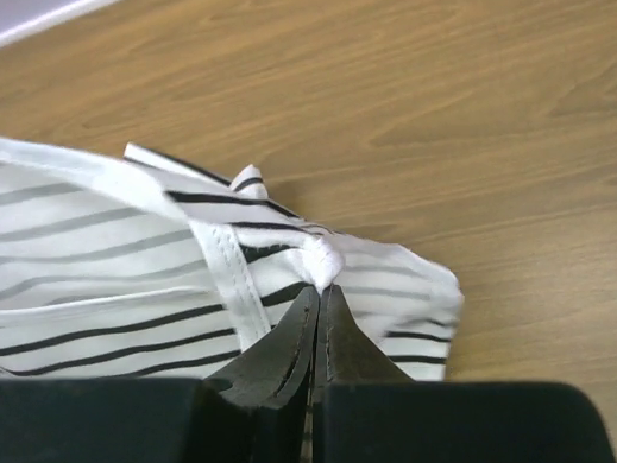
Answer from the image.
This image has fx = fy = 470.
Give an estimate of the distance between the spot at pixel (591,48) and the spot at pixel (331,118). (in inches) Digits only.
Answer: 7.9
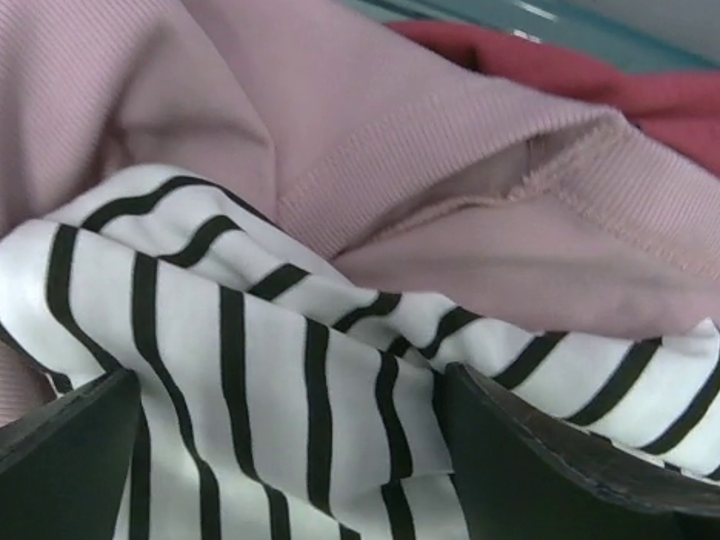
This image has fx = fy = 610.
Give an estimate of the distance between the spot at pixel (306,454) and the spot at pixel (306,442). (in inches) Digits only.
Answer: 0.1
